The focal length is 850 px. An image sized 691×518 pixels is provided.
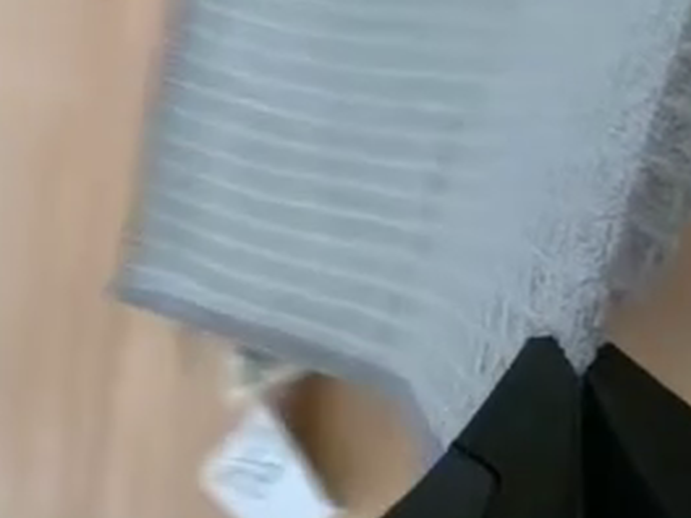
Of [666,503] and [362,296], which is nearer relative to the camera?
[666,503]

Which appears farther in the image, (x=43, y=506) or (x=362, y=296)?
(x=43, y=506)

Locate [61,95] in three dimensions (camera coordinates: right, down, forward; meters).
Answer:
(-0.082, -0.048, 0.266)

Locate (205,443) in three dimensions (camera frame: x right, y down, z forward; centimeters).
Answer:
(-3.8, 5.1, 24.7)

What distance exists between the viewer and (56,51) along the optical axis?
0.873ft

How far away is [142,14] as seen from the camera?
25.1 cm

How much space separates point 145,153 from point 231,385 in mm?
70

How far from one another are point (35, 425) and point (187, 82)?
0.377 feet

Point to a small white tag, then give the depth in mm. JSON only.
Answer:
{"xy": [255, 469], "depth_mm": 236}

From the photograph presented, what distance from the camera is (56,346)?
27.1 centimetres

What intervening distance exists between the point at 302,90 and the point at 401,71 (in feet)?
0.095

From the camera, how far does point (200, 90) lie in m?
0.242

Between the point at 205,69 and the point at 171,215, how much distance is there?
0.137 ft

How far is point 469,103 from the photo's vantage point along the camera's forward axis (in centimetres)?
20.2

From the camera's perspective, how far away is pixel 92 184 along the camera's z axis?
262 millimetres

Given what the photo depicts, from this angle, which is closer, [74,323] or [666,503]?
[666,503]

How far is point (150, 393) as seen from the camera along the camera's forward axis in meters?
0.256

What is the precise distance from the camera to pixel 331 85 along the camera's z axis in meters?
0.222
